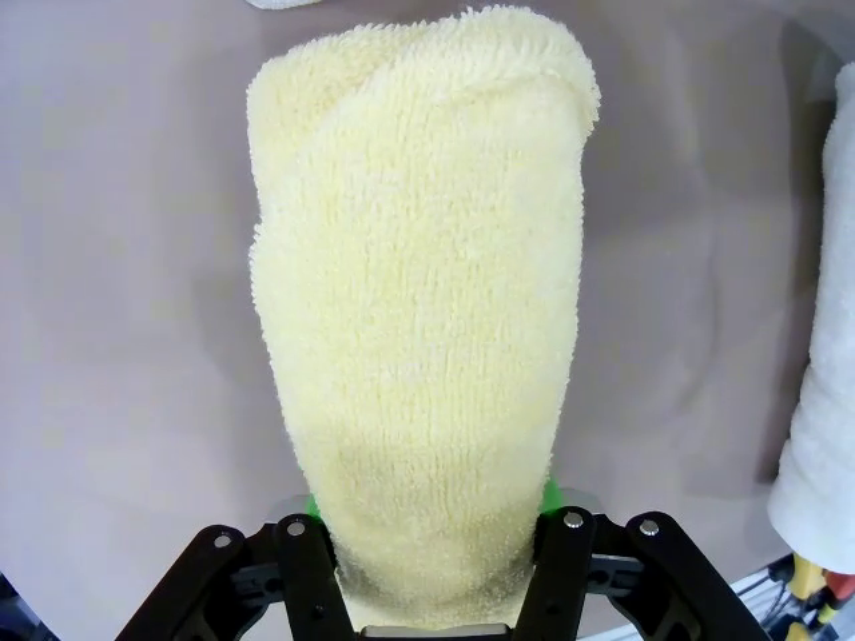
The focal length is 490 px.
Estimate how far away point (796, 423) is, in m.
0.162
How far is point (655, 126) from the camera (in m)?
0.140
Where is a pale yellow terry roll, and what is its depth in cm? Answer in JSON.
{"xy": [417, 150], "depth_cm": 7.5}
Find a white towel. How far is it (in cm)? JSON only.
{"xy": [811, 504], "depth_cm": 14.5}
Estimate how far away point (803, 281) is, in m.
0.159
